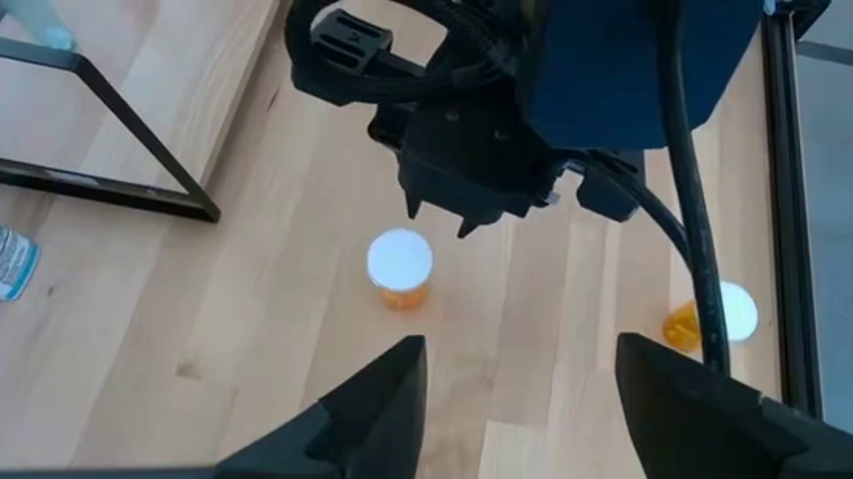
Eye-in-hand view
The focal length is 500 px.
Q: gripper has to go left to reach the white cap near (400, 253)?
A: Yes.
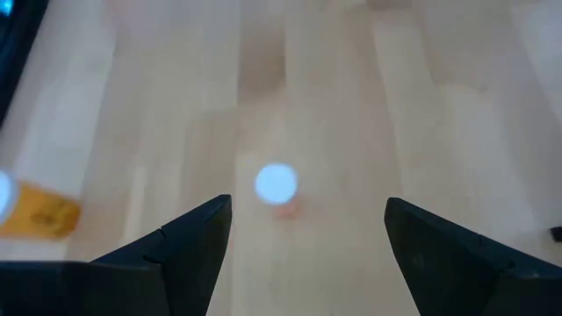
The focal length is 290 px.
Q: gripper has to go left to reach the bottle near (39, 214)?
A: Yes.
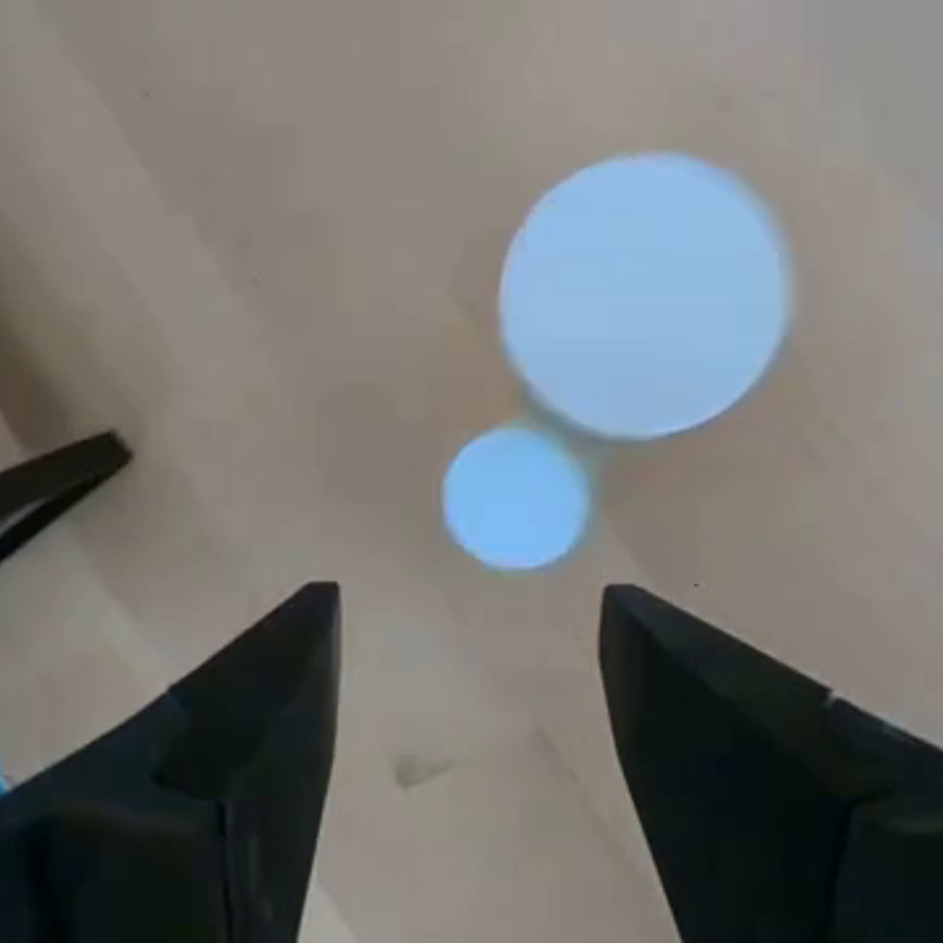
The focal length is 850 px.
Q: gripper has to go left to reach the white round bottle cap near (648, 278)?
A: No.
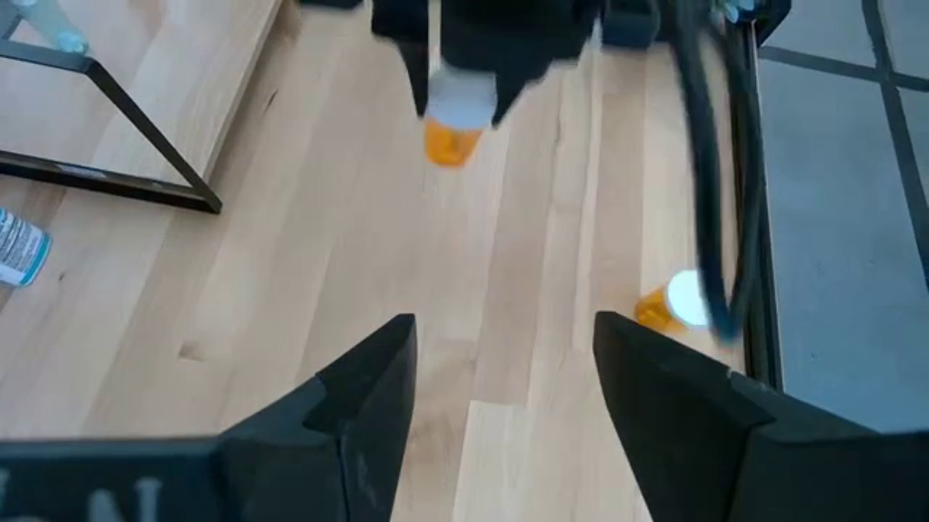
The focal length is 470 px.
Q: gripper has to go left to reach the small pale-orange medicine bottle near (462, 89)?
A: Yes.
